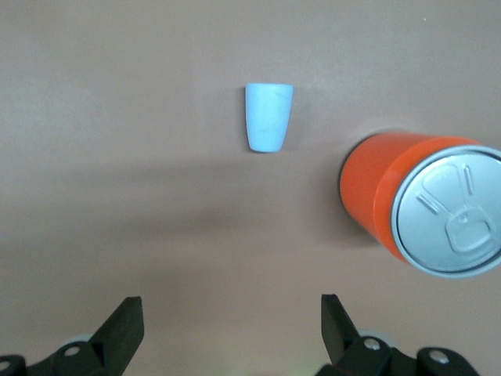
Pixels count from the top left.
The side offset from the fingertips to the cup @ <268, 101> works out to 39 mm to the right.
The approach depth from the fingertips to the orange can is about 195 mm.
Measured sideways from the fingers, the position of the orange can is 212 mm to the right.
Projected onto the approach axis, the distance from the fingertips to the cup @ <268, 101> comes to 323 mm.
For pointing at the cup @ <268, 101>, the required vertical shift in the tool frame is up.
